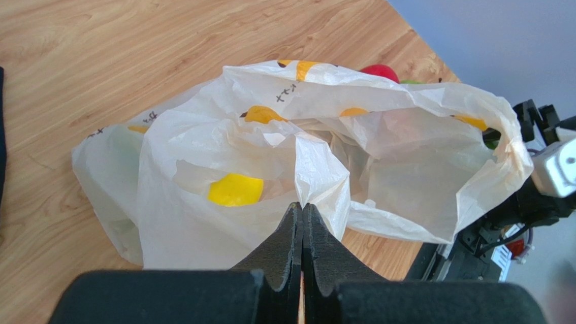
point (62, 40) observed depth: 0.411 m.
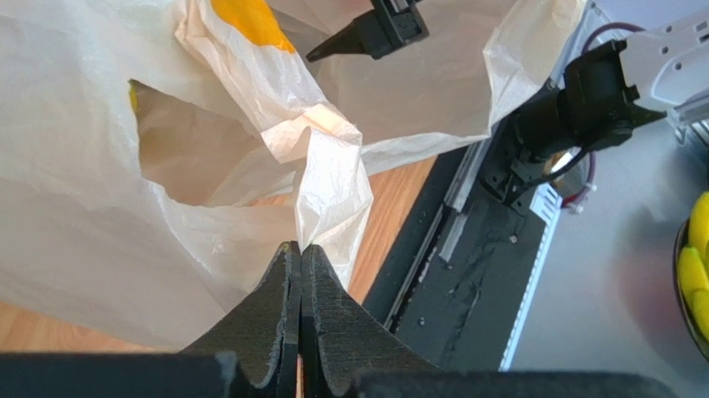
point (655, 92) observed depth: 0.487 m.
